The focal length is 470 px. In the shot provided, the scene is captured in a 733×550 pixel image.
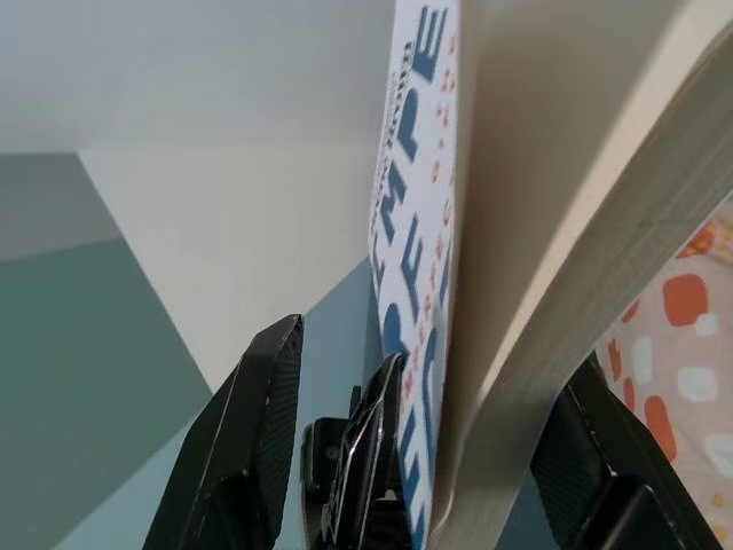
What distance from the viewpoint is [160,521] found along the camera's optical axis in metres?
0.063

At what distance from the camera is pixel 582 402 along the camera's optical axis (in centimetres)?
7.3

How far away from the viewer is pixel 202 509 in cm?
6.3

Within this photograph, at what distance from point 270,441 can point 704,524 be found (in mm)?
63

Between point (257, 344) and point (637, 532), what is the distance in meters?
0.068

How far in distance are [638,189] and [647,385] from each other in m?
0.594

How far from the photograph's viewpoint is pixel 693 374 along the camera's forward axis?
0.485 m

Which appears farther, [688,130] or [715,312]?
[715,312]

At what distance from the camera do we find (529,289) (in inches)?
2.65

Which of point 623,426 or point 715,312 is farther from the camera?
point 715,312

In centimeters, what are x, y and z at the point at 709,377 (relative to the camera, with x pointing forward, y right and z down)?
(46.7, 34.2, 10.6)

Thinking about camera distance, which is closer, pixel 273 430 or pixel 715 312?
pixel 273 430

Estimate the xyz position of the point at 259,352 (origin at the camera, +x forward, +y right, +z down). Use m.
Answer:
(0.088, -0.020, 0.015)

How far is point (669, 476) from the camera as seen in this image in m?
0.066

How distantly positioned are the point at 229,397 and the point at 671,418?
571 millimetres

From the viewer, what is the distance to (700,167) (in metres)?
0.063

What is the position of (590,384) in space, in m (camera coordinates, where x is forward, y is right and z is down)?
(0.076, 0.036, 0.018)

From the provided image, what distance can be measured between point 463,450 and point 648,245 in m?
0.046

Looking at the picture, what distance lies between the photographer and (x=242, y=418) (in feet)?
0.242

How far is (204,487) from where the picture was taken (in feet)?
0.214

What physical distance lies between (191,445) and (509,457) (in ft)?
0.175
